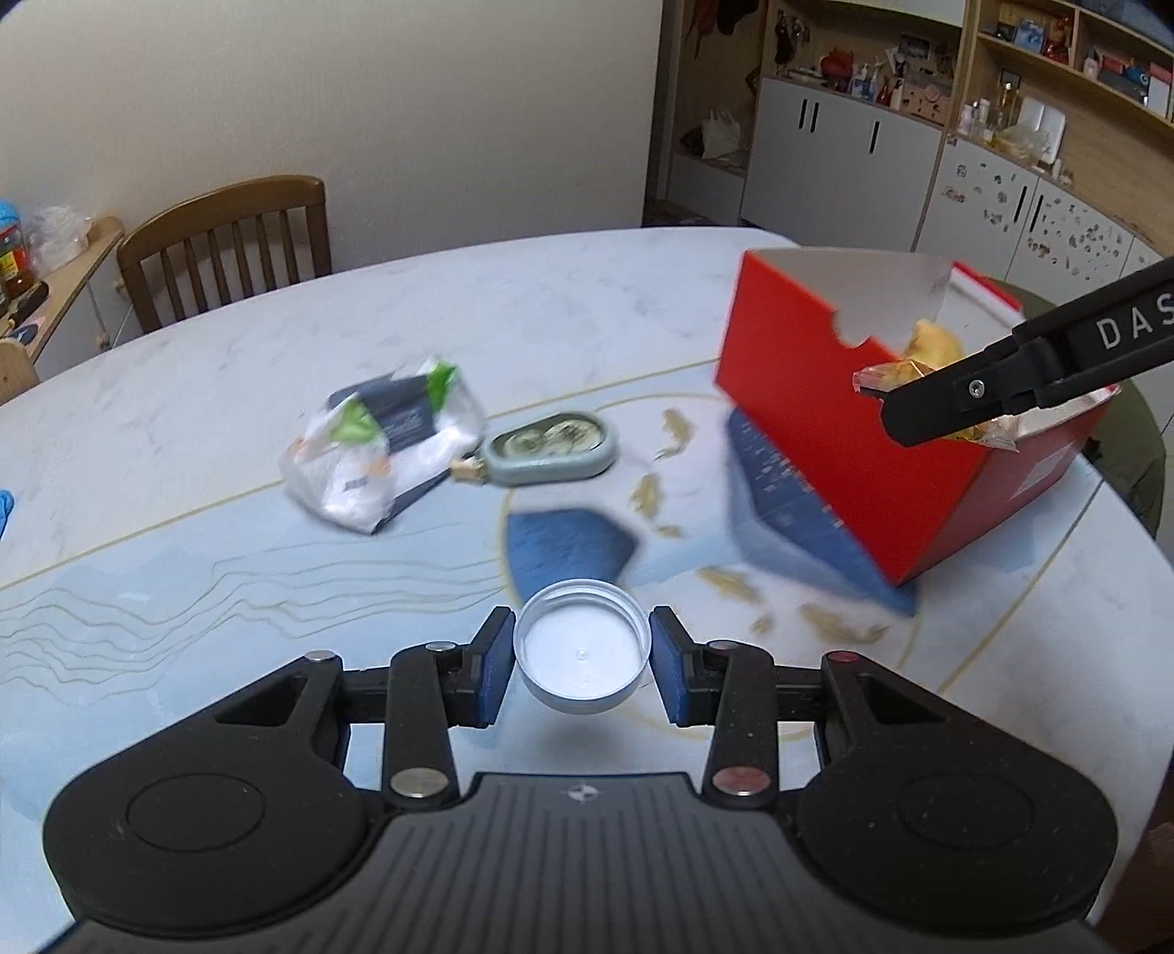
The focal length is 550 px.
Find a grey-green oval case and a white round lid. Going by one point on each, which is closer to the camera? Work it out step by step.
Grey-green oval case: at (554, 448), depth ≈ 31.8 cm
White round lid: at (582, 656), depth ≈ 15.0 cm
Depths: 15.0 < 31.8
Closer to the camera: white round lid
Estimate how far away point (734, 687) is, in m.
0.09
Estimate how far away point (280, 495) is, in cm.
29.6
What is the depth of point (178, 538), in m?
0.27
